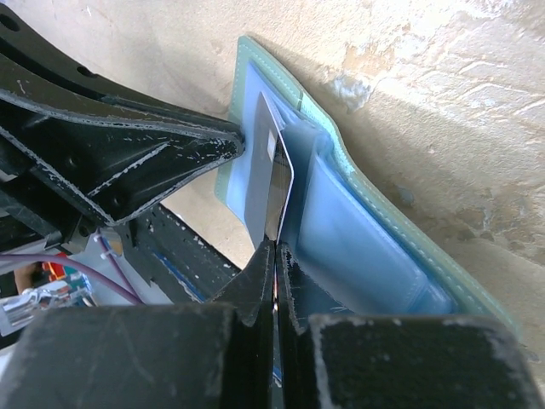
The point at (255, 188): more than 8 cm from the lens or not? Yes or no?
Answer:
Yes.
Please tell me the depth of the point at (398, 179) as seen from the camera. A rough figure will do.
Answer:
13 cm.
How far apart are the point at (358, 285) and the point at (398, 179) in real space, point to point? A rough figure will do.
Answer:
4 cm.
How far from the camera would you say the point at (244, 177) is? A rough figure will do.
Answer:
19 cm.
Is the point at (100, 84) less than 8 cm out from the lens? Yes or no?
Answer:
No.
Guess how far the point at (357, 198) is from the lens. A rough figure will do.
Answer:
12 cm.
